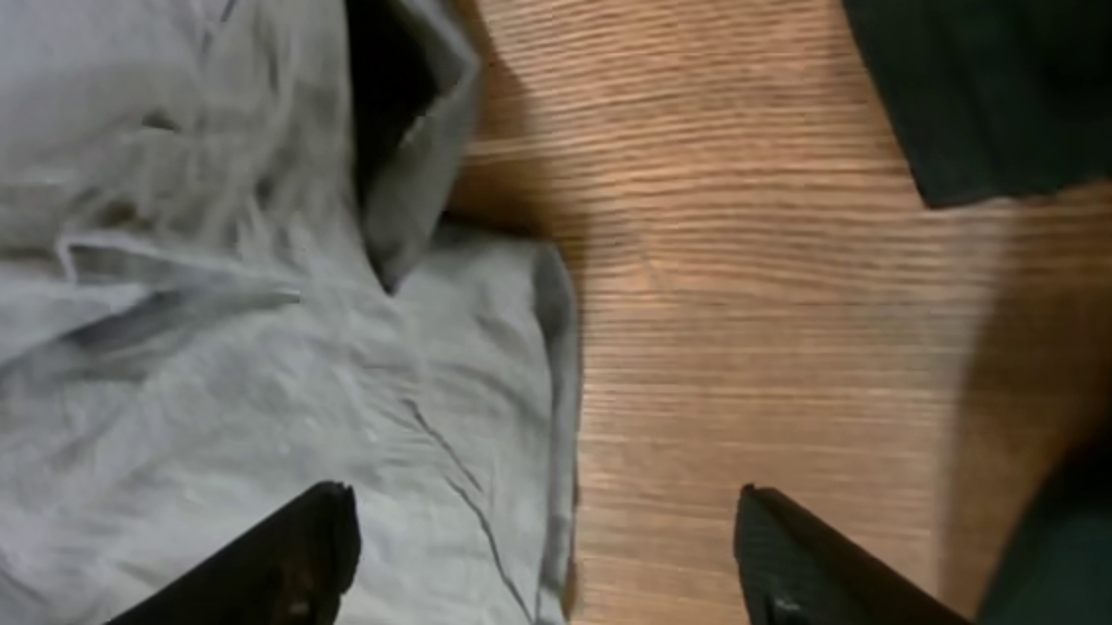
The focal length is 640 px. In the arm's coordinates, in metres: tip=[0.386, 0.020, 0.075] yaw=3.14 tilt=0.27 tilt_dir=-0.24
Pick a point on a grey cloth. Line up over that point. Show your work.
Grey cloth: pixel (107, 91)
Where the gripper would land: (632, 299)
Offset right in the picture: about -0.163 m
Offset up in the picture: about 0.052 m
Picture right, in the arm's axes = (cos(yaw), sin(yaw)) = (cos(3.14), sin(3.14)) = (-1.000, 0.002)
Picture up, in the arm's axes = (-sin(yaw), cos(yaw)) = (-0.002, -1.000)
Move = offset right * picture right + offset up * picture up = -0.163 * (-1.000, 0.002) + 0.052 * (-0.002, -1.000) = (0.163, -0.052) m
Goal = tip + move = (0.386, 0.020) + (0.163, -0.052) = (0.549, -0.032) m
Distance to move = sqrt(0.163^2 + (-0.052)^2) = 0.171 m
Lined up already (within 0.02 m)? 0.171 >= 0.02, so no
